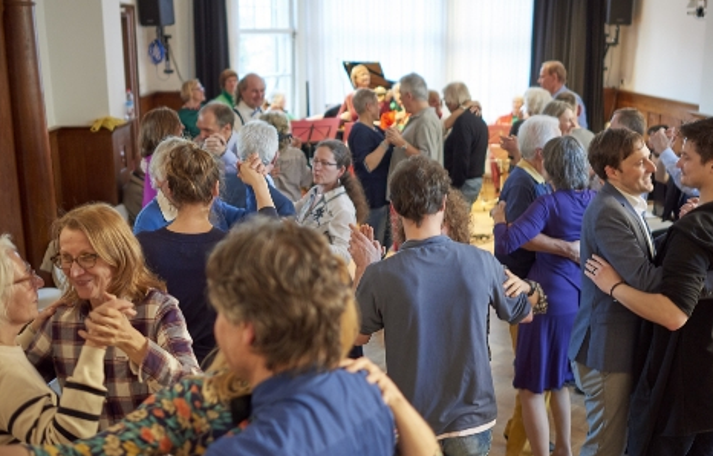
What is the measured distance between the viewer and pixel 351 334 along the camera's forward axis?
1131mm

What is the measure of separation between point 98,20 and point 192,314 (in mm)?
4400

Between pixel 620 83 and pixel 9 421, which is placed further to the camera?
pixel 620 83

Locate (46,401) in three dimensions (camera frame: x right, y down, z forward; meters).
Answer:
(-0.61, 0.34, 1.56)

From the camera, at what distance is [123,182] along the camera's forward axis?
21.4 feet

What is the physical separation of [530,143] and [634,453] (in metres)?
1.41

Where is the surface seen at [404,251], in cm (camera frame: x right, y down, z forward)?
(13, 6, 212)

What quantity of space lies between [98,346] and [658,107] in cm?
797

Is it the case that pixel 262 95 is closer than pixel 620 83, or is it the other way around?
pixel 262 95

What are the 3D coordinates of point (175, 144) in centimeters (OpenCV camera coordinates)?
(-59, -27, 260)

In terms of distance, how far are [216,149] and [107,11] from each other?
2.79m

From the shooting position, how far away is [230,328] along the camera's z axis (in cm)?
108

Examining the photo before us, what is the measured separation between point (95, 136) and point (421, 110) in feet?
8.56

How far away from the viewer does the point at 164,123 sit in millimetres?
3945

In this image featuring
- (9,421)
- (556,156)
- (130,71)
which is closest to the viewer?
(9,421)

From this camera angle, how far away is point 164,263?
7.67 ft

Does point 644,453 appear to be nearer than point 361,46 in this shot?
Yes

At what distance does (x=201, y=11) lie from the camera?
8.93 m

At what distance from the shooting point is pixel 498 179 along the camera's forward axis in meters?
8.76

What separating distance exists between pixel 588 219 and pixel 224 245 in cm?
168

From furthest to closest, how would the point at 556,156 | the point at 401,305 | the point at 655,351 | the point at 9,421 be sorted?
the point at 556,156 → the point at 655,351 → the point at 401,305 → the point at 9,421

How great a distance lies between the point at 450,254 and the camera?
6.87ft

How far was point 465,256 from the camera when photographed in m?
2.11
